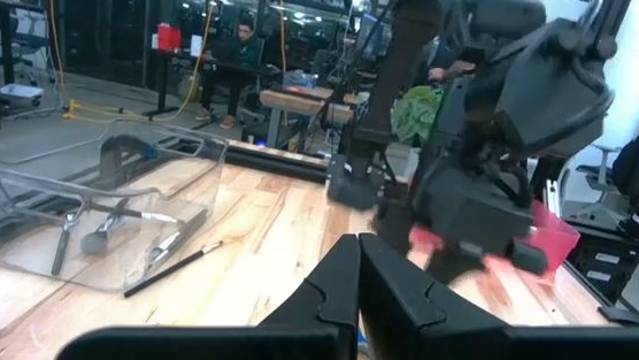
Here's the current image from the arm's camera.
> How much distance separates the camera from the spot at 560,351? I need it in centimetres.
Around 3.5 centimetres.
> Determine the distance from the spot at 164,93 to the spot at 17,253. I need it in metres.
The distance is about 4.476 metres.
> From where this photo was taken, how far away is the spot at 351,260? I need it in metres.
About 0.085 metres.
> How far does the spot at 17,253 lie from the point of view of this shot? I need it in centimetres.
Approximately 37.5 centimetres.
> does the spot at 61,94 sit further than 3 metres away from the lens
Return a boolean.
True
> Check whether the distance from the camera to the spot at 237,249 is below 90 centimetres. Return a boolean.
True
